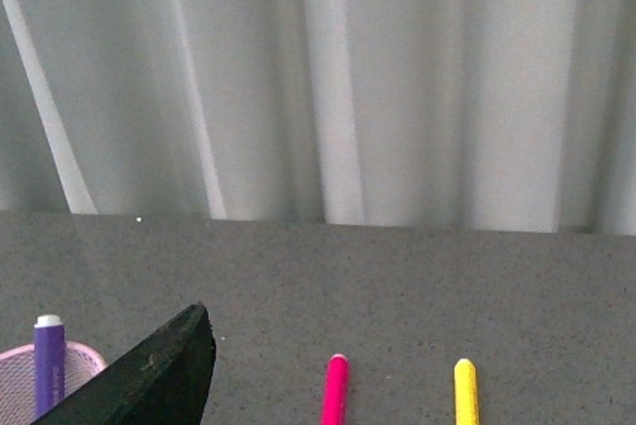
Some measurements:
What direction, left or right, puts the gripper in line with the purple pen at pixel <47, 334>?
left
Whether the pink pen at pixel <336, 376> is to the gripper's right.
no
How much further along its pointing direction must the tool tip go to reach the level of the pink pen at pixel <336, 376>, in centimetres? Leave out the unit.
24.5
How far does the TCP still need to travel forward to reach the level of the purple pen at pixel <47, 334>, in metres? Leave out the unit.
0.171
